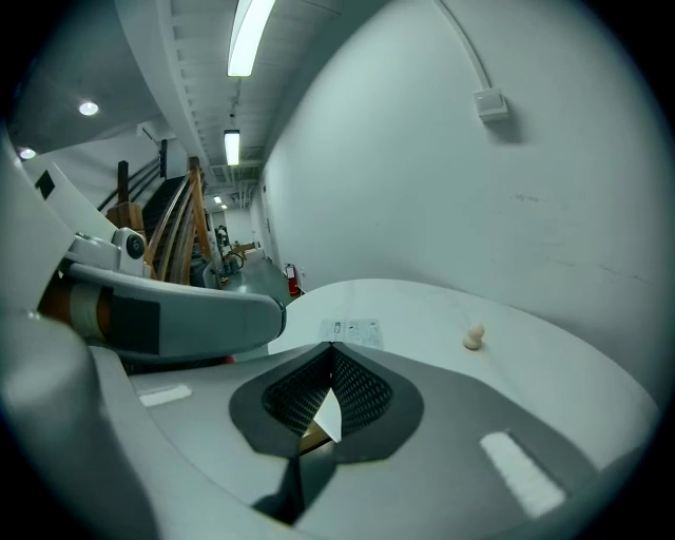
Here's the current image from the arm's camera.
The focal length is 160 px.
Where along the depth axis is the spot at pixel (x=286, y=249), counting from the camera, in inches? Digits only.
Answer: 89.9
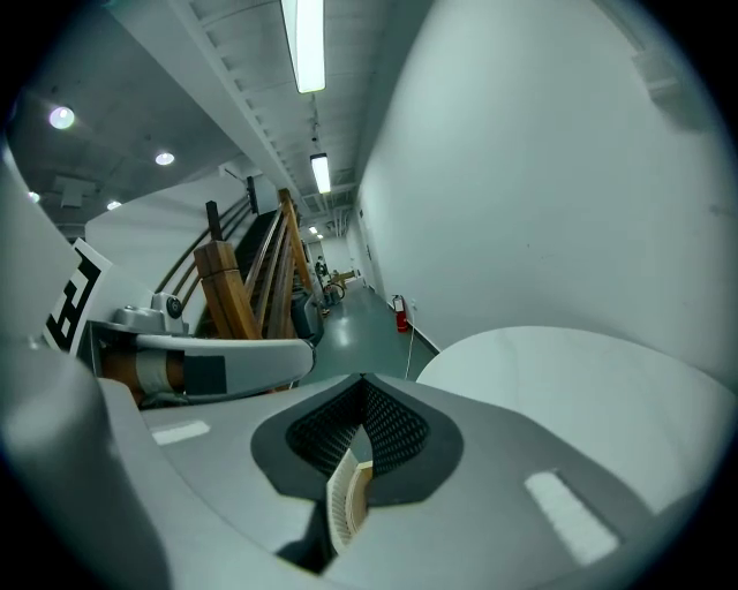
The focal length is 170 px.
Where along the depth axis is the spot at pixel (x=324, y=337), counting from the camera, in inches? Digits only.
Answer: 93.3
